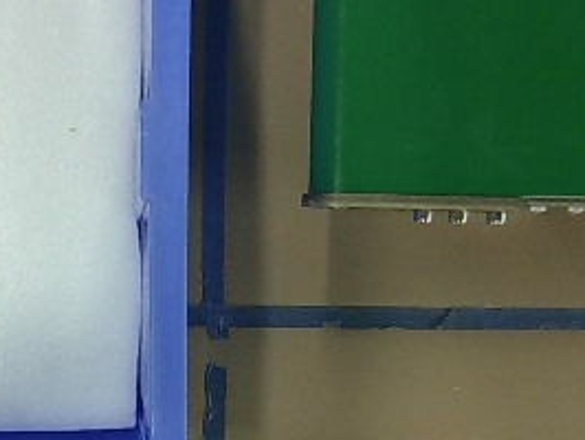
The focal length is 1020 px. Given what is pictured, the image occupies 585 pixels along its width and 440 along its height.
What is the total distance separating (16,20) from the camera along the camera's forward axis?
411 millimetres

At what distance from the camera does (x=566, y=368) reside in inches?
18.36

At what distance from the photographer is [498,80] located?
0.404m

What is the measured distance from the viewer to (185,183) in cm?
32.3

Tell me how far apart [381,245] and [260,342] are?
0.224 feet

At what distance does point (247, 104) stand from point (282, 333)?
101 mm

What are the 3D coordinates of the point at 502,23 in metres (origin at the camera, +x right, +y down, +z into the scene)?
(0.078, -0.073, 0.405)

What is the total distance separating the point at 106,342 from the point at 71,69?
4.38 inches

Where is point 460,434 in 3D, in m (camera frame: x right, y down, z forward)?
(0.075, 0.096, 0.459)

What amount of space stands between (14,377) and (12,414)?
15 millimetres

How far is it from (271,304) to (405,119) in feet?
0.340

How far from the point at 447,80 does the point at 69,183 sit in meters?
0.153

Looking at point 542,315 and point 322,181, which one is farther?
point 542,315

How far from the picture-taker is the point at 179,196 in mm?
323

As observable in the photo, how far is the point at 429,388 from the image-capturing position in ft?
1.500

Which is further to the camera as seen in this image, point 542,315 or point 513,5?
point 542,315

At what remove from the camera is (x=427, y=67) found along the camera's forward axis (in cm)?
40.0

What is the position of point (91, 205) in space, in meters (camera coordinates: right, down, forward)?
(-0.082, -0.006, 0.412)

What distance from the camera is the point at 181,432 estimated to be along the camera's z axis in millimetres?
314

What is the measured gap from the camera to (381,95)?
397mm
